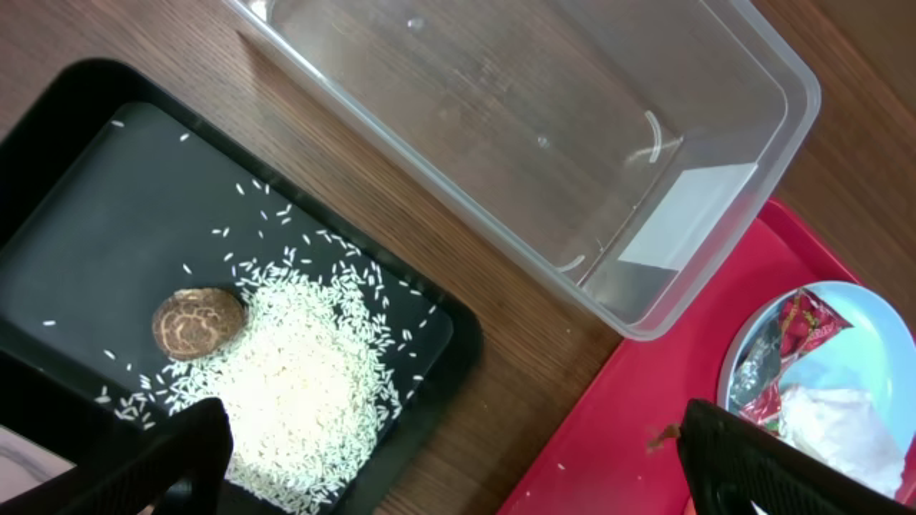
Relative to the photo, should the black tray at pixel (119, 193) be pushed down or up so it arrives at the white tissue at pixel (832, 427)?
down
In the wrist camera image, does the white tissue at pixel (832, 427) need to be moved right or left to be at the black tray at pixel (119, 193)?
left
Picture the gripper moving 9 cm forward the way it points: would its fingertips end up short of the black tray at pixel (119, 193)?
Yes.
